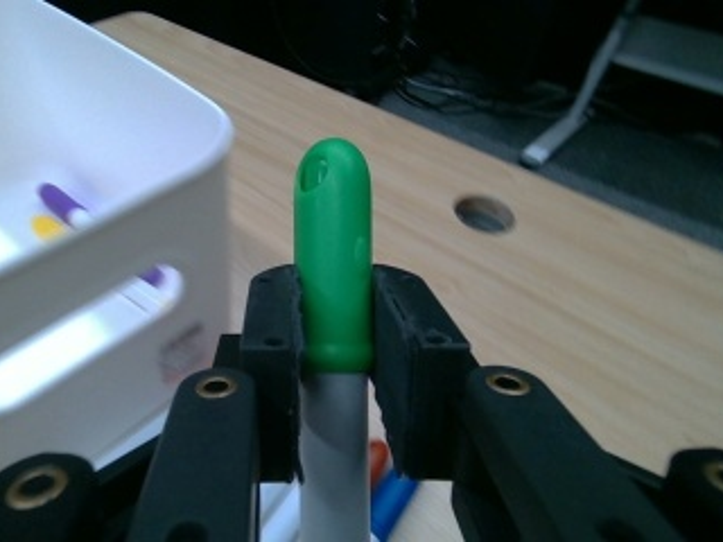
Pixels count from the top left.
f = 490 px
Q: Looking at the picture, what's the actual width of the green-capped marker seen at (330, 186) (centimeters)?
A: That'd be about 1.5 cm.
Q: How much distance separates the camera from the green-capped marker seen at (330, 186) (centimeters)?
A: It's 9.6 cm away.
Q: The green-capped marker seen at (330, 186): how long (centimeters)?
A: Approximately 4.6 cm.
